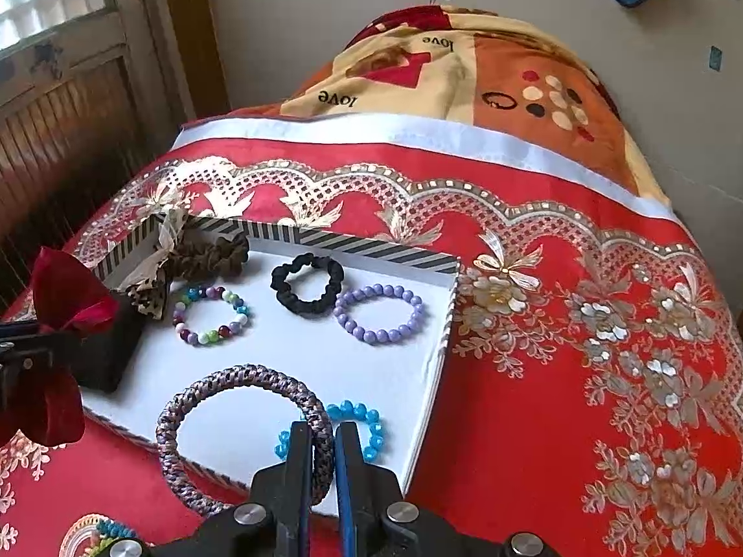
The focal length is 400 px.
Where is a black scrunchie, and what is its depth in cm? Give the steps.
Location: (305, 308)
Endpoints: (271, 275), (339, 293)
Apparent size = sqrt((339 - 271)^2 + (293 - 275)^2) = 70 px
True size ≈ 6.1 cm
Distance = focal length * true size / apparent size = 400 * 6.1 / 70 = 34.9 cm
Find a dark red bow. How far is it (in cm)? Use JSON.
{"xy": [71, 299], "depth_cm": 18.5}
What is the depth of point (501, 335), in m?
0.298
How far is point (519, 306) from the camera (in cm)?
31.7
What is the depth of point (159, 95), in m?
0.664
